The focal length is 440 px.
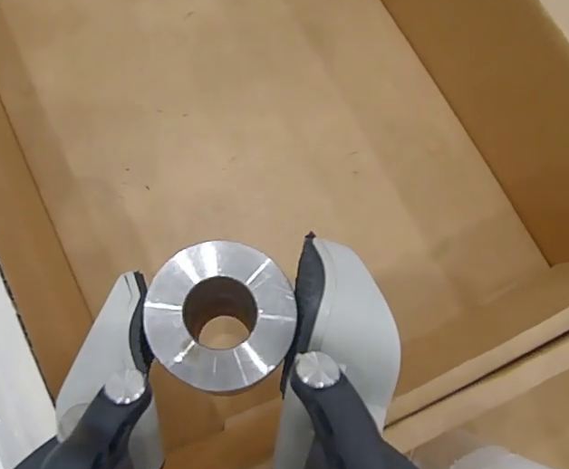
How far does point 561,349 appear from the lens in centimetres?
13.2

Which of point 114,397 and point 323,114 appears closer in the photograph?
point 114,397

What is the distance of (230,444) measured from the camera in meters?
0.154

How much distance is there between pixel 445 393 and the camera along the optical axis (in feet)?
0.422

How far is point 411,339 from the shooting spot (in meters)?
0.193

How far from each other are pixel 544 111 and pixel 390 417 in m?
0.132

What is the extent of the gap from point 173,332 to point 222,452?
2.83 inches

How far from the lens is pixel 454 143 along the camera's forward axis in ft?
0.711

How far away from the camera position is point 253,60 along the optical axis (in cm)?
22.3

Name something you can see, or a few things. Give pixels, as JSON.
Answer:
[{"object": "silver metal ring", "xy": [222, 316]}]

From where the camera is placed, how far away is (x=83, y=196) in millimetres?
202

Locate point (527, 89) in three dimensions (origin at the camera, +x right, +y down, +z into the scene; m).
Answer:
(0.094, -0.056, 0.179)

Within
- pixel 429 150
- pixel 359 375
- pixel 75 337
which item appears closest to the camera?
pixel 359 375

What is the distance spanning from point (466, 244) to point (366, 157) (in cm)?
6.1

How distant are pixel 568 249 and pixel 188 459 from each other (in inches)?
7.04

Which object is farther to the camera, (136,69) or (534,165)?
(136,69)

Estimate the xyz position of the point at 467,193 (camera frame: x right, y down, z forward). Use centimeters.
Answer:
(8.4, -1.9, 21.1)

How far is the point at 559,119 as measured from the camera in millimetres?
172
